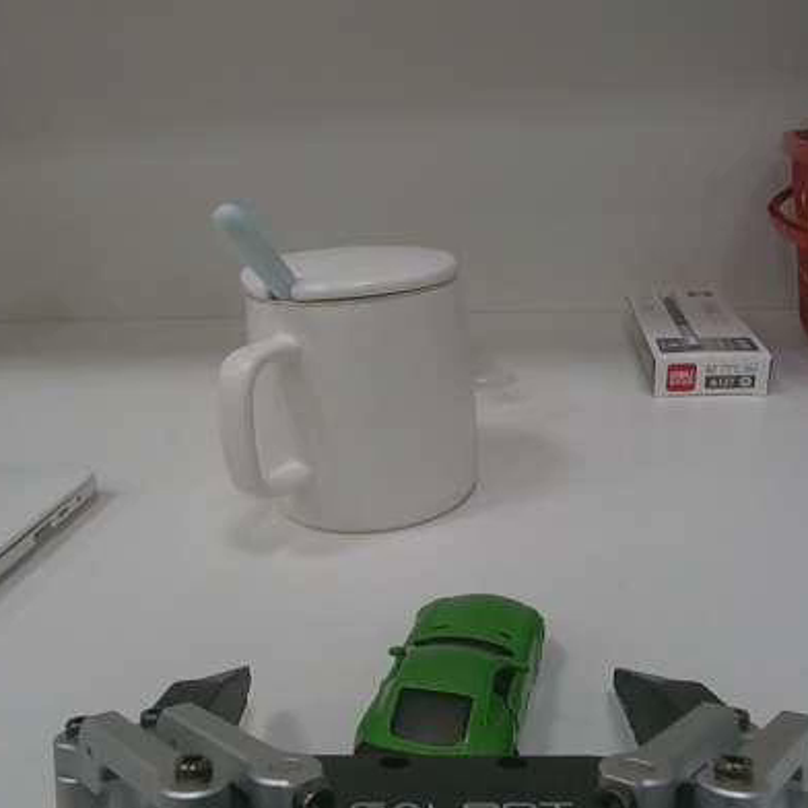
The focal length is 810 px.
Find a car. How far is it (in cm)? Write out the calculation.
Location: (454, 670)
Endpoints: (393, 665), (529, 698)
Size in the image = √((529 − 393)² + (698 − 665)²) = 140 px
True size ≈ 3.6 cm
Distance = focal length × true size / size in the image = 810 × 3.6 / 140 = 20.8 cm
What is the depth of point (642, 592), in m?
0.268
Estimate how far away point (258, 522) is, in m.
0.333
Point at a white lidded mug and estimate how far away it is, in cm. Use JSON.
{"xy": [357, 386], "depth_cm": 29.1}
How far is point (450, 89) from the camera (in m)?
0.547
